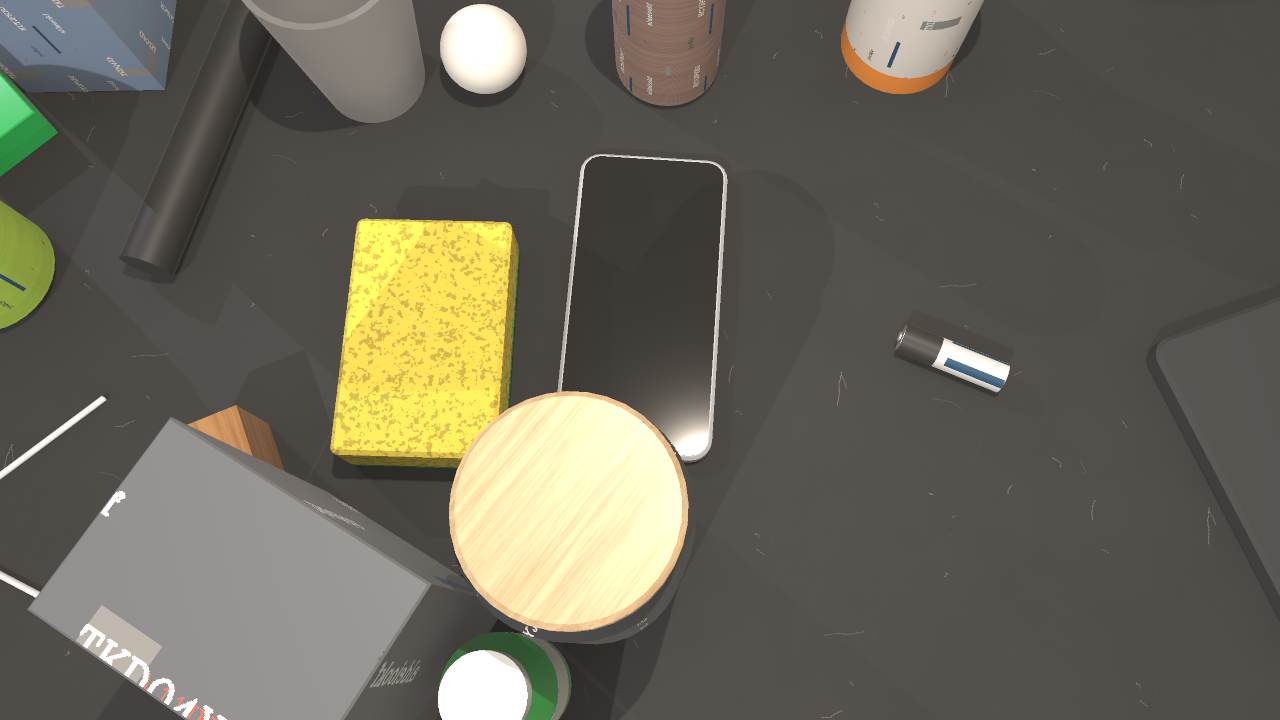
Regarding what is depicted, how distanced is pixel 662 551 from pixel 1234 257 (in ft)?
1.16

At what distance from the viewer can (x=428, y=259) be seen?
453 mm

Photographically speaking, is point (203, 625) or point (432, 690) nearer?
point (203, 625)

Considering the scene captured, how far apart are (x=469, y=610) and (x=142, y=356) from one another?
226 mm

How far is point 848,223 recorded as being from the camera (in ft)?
1.61

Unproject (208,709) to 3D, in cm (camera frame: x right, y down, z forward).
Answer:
(-12.3, 9.9, 28.3)

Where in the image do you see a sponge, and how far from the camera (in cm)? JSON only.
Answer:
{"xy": [425, 341], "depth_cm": 44.2}

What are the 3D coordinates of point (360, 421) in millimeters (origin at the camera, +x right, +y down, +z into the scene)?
(-121, 27, 433)

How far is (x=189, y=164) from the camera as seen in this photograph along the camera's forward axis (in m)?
0.48

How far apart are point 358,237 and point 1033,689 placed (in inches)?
14.16

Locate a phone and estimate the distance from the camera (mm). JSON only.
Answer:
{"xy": [648, 291], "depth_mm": 474}

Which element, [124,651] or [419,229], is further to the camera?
[419,229]

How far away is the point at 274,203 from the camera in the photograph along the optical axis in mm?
498

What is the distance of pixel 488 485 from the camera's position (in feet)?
1.00

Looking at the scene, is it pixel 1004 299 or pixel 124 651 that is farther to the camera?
pixel 1004 299

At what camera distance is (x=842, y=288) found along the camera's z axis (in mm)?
482

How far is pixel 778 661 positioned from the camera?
0.43m

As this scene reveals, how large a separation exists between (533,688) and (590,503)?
88 millimetres

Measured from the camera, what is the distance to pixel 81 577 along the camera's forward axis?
29.4 cm
